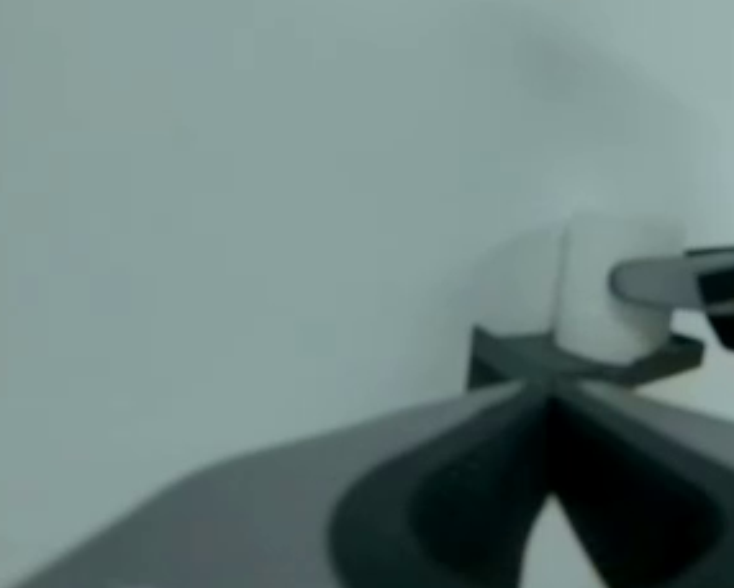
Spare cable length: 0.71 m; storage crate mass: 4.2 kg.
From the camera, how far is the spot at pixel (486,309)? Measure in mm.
271 mm
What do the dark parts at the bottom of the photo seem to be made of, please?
They seem to be made of plastic or rubber.
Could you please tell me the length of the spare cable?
The spare cable is 0.71 m long.
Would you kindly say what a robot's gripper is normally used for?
Grasping and holding objects
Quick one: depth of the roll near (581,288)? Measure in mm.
223 mm
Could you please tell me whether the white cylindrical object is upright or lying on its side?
The white cylindrical object is upright.
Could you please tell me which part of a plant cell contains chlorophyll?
The chloroplast
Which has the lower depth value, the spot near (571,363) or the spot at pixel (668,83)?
The spot near (571,363)
